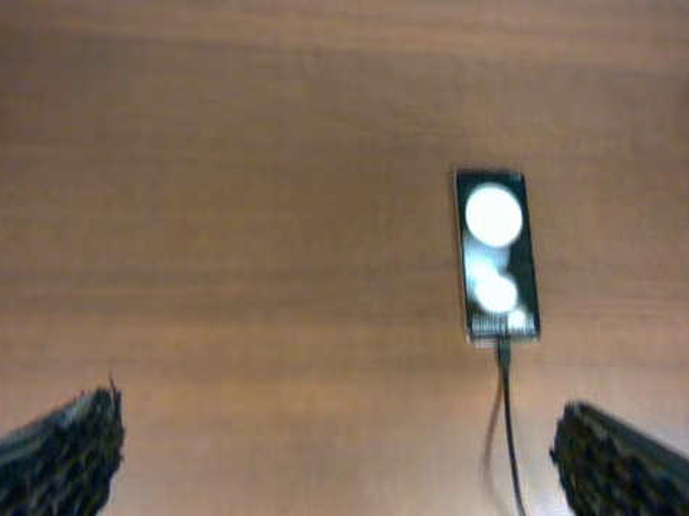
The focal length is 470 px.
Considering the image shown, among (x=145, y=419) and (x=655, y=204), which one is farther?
(x=655, y=204)

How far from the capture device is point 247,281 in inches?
16.28

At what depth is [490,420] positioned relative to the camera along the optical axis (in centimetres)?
40.9

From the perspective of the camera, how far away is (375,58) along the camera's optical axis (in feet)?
1.592

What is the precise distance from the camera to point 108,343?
1.270 ft

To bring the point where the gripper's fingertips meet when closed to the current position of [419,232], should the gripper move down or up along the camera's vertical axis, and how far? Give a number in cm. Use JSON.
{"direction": "up", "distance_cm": 5.8}

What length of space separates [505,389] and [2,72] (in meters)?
0.548

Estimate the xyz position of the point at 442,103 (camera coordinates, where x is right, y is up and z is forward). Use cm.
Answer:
(10.2, 16.0, 48.1)

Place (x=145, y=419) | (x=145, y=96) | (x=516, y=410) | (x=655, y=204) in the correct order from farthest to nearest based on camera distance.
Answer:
1. (x=655, y=204)
2. (x=145, y=96)
3. (x=516, y=410)
4. (x=145, y=419)

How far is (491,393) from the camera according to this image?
414 millimetres

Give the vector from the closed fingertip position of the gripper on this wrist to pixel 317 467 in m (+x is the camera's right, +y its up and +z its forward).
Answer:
(-0.022, -0.140, 0.288)

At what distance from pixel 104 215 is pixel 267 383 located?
0.679 feet

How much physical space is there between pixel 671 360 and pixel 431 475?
0.260 meters

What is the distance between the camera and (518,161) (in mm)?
475

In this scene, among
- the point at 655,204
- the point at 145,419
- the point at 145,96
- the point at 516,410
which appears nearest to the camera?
the point at 145,419

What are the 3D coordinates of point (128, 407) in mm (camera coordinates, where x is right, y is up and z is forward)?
(-175, -122, 377)

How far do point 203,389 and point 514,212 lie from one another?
0.329 m

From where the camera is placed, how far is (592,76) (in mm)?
512

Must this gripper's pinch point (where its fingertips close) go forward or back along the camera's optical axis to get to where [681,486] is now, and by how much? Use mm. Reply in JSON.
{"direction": "back", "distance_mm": 31}

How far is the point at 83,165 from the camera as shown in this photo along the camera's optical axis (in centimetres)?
42.1

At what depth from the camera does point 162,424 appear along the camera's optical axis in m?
0.377

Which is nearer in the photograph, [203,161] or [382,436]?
[382,436]

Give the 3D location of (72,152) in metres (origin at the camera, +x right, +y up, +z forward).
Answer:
(-0.247, 0.096, 0.423)

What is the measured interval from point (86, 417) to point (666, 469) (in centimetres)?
9.5

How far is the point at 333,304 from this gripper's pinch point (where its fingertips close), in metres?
0.323

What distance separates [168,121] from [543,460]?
461mm
